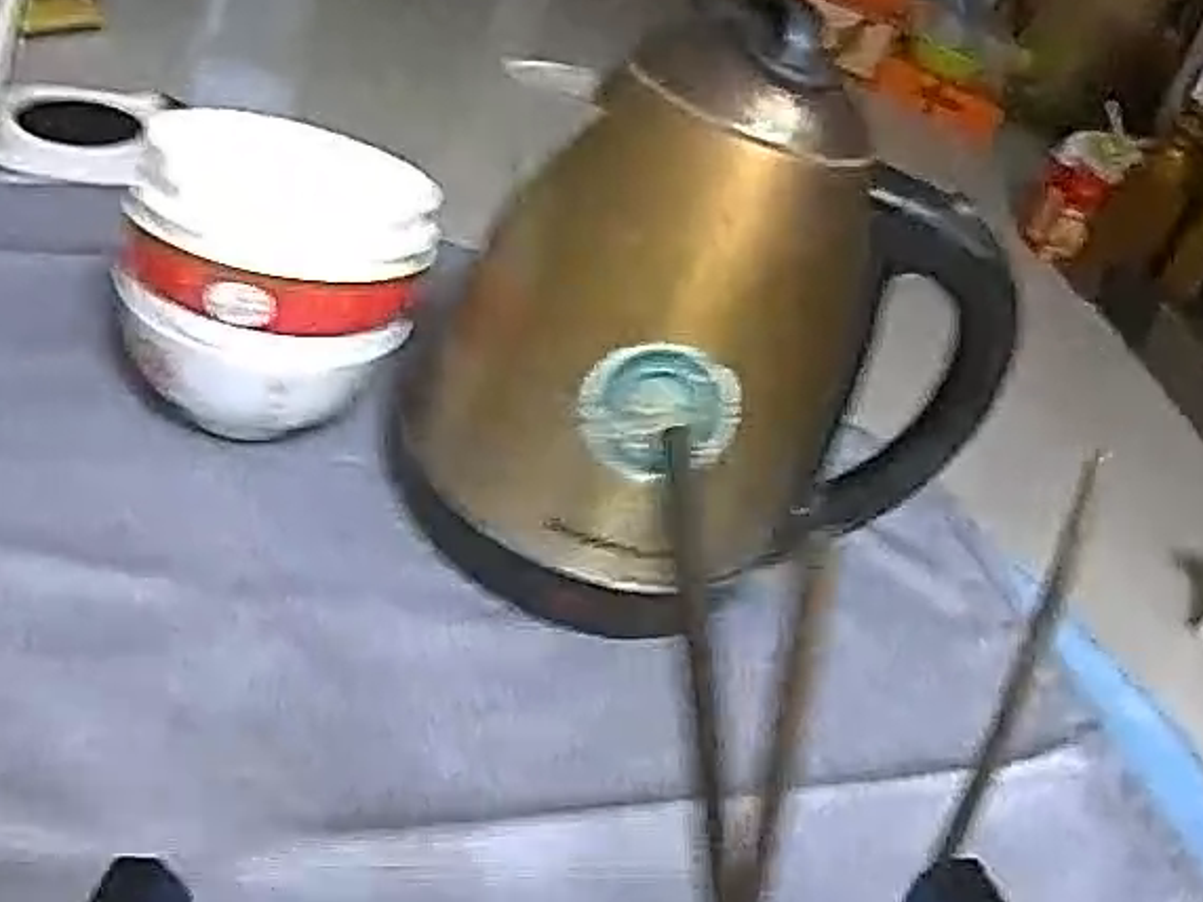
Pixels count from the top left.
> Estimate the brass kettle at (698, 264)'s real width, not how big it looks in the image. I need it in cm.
22.0 centimetres.
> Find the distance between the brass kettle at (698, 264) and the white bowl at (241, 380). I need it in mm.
172 millimetres.
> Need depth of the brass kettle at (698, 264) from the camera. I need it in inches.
16.5 inches.
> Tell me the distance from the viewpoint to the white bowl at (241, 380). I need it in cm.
46.7 centimetres.
